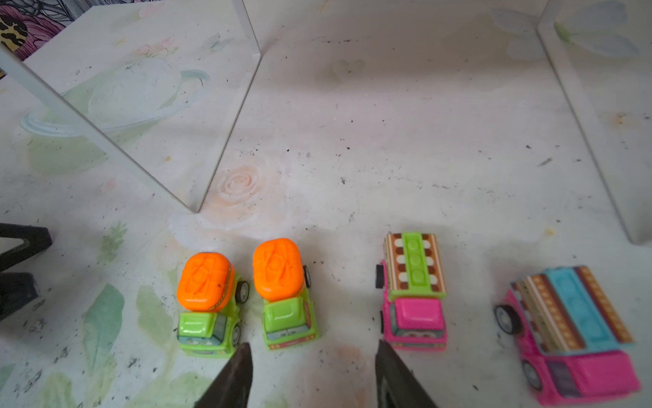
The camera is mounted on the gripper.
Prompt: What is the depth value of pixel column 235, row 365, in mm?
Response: About 75 mm.

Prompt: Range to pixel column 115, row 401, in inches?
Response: Estimated at 5.0 in.

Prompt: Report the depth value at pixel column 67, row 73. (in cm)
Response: Its depth is about 35.3 cm.

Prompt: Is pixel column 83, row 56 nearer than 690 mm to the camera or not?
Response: yes

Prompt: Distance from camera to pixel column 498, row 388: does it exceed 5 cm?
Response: yes

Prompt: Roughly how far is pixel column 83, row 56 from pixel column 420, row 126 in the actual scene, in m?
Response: Roughly 0.520 m.

